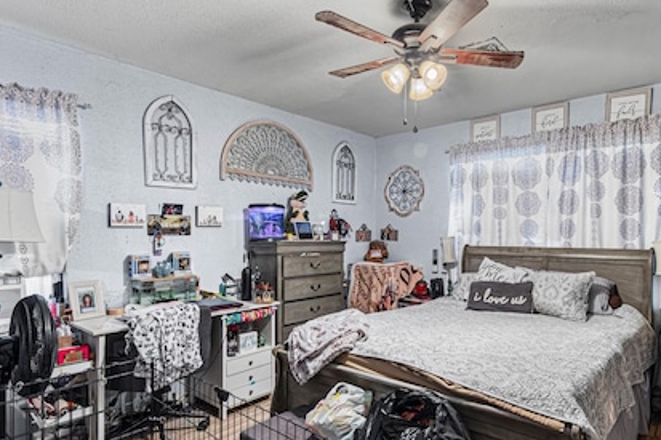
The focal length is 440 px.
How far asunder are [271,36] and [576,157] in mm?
2675

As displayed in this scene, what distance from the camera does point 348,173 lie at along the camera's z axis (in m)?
5.04

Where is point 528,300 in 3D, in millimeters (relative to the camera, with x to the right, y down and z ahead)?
(1539, 618, 3213)

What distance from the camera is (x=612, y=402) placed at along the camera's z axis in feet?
6.57

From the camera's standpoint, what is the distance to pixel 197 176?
3825mm

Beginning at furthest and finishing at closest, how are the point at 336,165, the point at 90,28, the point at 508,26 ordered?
the point at 336,165 > the point at 90,28 > the point at 508,26

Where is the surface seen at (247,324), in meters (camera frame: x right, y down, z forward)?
(-0.64, 0.85, 3.73)

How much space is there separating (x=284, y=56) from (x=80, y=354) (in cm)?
221

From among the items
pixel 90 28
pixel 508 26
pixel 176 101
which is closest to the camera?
pixel 508 26

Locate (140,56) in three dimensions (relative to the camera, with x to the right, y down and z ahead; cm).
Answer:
(-125, -110, 325)

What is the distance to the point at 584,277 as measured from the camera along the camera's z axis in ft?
10.3

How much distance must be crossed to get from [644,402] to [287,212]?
3.33 meters

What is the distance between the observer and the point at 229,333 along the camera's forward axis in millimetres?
3547

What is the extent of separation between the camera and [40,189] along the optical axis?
10.1 feet

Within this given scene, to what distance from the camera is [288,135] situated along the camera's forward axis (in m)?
4.46

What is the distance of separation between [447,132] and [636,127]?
182 centimetres

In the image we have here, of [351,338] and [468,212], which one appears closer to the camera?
[351,338]

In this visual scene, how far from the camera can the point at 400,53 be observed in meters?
2.27

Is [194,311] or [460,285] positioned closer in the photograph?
[194,311]

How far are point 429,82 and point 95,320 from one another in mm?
2571

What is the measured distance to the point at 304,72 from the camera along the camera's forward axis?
336 centimetres

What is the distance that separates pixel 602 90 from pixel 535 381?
2739mm

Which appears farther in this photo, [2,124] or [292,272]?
[292,272]
